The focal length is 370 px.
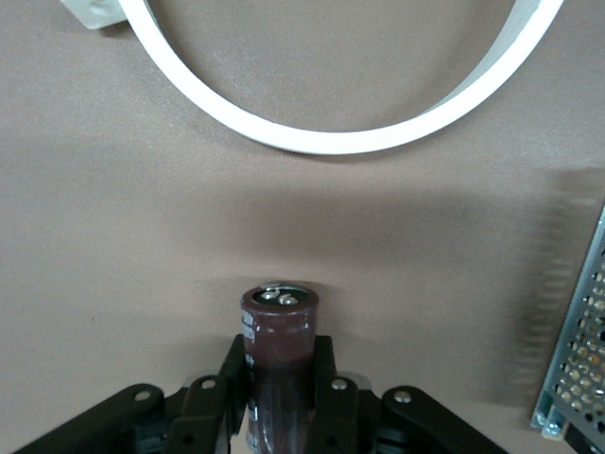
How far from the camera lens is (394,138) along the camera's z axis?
0.421ft

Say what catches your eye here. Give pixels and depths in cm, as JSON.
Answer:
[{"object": "dark brown capacitor", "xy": [281, 323], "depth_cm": 12.3}]

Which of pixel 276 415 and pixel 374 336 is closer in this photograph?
pixel 276 415

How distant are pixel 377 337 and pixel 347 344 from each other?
14 millimetres

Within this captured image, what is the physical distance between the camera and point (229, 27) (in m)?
0.144

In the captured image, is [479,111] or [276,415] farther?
[479,111]

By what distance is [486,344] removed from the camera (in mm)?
167

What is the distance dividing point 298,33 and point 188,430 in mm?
141

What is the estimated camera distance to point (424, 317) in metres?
0.164

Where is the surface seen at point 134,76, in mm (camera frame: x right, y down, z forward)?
(-69, -62, 147)

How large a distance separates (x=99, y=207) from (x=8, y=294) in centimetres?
6.0

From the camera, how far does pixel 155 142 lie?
0.151 m

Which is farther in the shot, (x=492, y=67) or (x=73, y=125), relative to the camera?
(x=73, y=125)

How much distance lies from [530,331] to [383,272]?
0.074 m

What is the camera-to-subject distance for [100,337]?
0.166 metres

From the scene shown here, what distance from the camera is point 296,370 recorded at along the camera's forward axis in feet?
0.421

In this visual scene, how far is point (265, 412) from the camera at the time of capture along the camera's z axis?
0.425ft

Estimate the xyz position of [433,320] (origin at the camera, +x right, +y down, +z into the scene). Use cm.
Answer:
(5.8, 4.0, 16.5)
